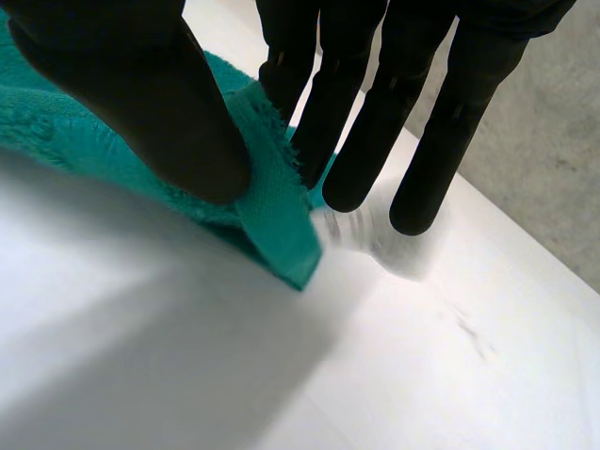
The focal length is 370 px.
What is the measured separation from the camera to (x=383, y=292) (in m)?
0.257

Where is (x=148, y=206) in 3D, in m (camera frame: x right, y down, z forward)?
(-0.080, -0.010, 0.195)

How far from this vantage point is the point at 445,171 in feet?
0.394

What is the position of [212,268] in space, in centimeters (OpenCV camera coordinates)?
(-4.5, 2.2, 19.1)

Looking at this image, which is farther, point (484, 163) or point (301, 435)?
point (484, 163)

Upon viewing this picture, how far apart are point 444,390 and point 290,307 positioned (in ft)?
0.359

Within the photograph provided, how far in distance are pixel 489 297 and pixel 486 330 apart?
0.052 meters

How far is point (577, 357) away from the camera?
0.354 m

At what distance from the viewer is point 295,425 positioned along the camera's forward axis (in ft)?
0.524

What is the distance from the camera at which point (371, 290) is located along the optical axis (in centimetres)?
25.1

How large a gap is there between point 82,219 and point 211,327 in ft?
0.255

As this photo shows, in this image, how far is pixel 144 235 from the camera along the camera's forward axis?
0.182m

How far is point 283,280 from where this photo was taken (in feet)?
0.694

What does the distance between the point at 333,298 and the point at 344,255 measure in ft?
0.144

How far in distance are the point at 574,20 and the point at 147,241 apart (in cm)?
60.2

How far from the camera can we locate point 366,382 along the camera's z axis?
0.196 meters

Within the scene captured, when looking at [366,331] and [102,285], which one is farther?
[366,331]

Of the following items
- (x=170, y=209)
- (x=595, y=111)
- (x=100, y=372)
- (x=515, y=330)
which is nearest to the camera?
(x=100, y=372)

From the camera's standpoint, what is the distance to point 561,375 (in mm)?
313

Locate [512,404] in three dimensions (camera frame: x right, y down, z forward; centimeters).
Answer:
(14.4, 12.1, 25.1)

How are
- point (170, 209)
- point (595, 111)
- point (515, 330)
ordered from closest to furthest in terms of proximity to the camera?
point (170, 209) < point (515, 330) < point (595, 111)

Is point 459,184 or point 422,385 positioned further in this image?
point 459,184

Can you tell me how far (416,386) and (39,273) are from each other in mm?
199
